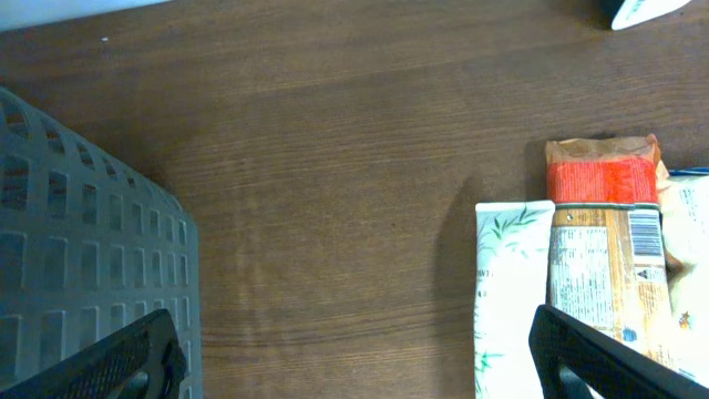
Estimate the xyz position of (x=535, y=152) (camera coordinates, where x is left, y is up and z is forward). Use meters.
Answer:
(-0.181, 0.048, 0.361)

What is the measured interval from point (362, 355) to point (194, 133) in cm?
30.0

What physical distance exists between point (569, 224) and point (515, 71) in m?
0.173

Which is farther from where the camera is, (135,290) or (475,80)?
(475,80)

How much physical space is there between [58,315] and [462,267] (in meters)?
0.302

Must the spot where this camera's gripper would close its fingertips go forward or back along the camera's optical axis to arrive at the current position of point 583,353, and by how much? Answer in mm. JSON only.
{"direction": "back", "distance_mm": 22}

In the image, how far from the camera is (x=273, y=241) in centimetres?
37.1

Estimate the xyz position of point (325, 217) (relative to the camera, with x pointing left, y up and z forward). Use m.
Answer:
(0.032, -0.018, 0.370)

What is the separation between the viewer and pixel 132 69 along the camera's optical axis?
43.4 centimetres

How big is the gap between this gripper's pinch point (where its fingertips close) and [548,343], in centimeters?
4.8

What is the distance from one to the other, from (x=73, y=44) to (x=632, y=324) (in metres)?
0.670

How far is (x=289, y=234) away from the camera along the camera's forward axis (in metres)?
0.370

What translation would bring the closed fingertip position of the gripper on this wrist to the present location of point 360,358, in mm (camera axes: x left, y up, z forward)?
(-5, -115, 242)

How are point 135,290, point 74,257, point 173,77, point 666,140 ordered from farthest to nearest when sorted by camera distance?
point 173,77
point 666,140
point 135,290
point 74,257

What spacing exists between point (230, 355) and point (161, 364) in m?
0.292

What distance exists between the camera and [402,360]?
13.11 inches

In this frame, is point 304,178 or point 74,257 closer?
point 74,257

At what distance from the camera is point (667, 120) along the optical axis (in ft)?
1.159

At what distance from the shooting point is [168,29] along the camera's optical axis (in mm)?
441

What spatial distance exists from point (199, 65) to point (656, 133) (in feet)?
1.631

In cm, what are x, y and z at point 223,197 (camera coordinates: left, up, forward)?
(14.3, 0.3, 38.6)

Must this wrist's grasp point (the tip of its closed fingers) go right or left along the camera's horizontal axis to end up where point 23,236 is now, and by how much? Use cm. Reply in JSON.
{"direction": "left", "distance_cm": 15.5}

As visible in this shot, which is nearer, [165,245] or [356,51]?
[165,245]

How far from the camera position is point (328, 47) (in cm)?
41.2

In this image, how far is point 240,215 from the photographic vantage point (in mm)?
380

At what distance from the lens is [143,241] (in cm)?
26.7

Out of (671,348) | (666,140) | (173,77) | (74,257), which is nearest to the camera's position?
(74,257)
